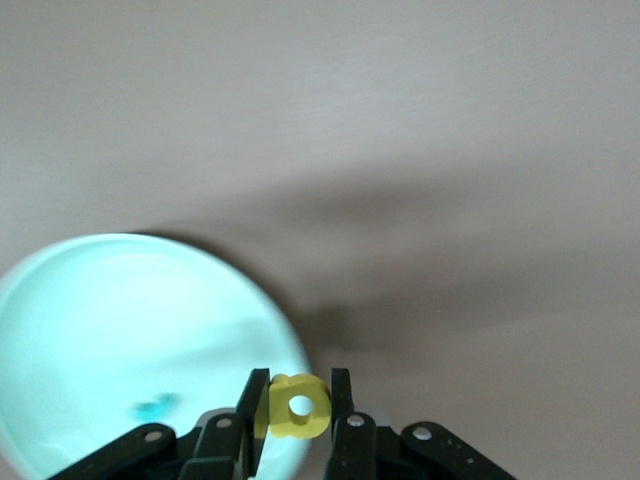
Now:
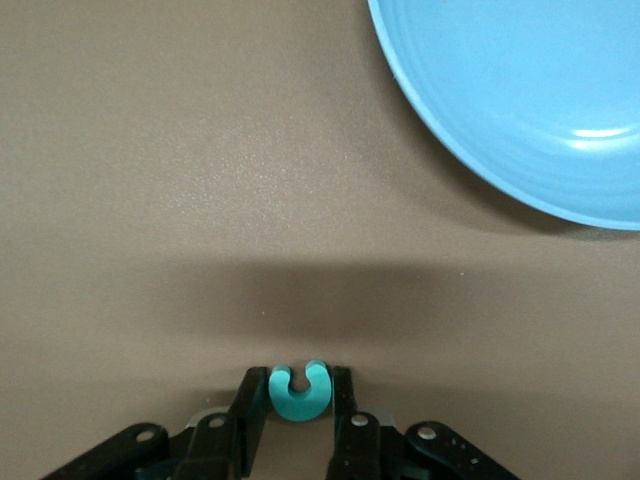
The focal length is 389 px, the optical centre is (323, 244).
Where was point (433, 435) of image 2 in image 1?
on the gripper
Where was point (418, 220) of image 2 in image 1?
out of view
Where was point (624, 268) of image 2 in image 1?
out of view
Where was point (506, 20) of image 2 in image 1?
out of view
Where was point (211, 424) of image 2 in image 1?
on the gripper
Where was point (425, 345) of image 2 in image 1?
out of view
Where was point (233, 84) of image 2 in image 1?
out of view
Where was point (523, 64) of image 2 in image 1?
out of view
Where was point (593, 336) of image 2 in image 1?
out of view
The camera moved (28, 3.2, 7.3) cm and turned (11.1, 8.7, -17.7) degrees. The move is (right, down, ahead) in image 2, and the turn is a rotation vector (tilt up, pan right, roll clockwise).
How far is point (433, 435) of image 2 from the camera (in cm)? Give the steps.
In image 1: it moves with the camera, so can't triangulate
Depth ≈ 10.7 cm
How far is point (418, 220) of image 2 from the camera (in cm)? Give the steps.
In image 1: out of view, so can't triangulate
Depth ≈ 16.0 cm
